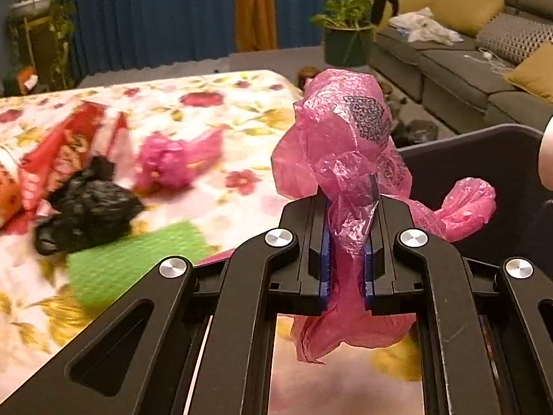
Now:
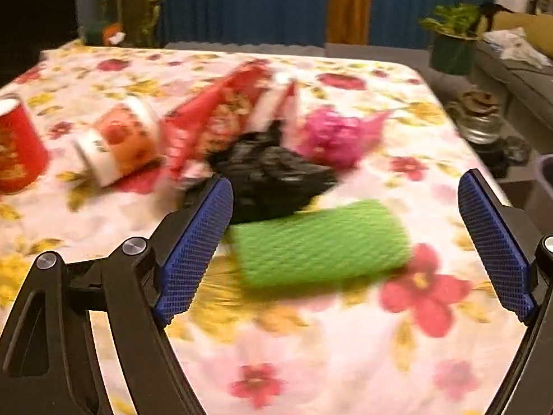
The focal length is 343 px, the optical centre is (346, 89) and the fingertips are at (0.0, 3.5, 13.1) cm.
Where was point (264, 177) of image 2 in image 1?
[82, 209]
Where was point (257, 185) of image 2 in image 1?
[80, 217]
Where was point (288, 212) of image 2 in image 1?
[112, 238]
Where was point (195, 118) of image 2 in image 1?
[43, 161]
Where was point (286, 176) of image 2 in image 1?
[94, 208]
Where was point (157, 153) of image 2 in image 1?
[22, 197]
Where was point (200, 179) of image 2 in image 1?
[49, 216]
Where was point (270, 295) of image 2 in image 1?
[100, 312]
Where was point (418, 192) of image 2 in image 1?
[246, 206]
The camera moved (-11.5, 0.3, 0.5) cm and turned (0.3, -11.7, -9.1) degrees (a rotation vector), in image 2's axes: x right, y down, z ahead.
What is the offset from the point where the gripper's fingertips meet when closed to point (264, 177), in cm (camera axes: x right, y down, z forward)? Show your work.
In image 1: (82, 209)
Lens distortion: too large to triangulate
Depth ≈ 22.8 cm
Right of the camera ≈ -5.7 cm
Down from the camera ≈ 6.1 cm
Offset = (right, down, depth) − fingertips = (-5.7, 6.1, 22.8) − (0.0, 3.5, 13.1) = (-5.7, 2.6, 9.7) cm
Between the fingers? no
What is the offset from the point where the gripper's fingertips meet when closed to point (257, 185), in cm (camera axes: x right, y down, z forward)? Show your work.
In image 1: (80, 217)
Lens distortion: too large to triangulate
Depth ≈ 22.7 cm
Right of the camera ≈ -6.2 cm
Down from the camera ≈ 6.6 cm
Offset = (right, down, depth) − fingertips = (-6.2, 6.6, 22.7) − (0.0, 3.5, 13.1) = (-6.2, 3.1, 9.6) cm
Between the fingers? no
